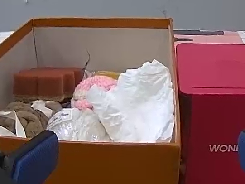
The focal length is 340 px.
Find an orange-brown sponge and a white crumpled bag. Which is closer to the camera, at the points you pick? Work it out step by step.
Orange-brown sponge: pixel (45, 81), depth ~ 37.2 cm
White crumpled bag: pixel (135, 103), depth ~ 31.8 cm
Depths: 31.8 < 37.2
Closer: white crumpled bag
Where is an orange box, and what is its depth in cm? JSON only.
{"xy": [101, 178], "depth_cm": 21.4}
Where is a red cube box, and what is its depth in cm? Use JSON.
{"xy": [237, 110], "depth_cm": 27.1}
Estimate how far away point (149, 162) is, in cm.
20.7
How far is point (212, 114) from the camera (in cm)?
27.2
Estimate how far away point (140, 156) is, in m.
0.205
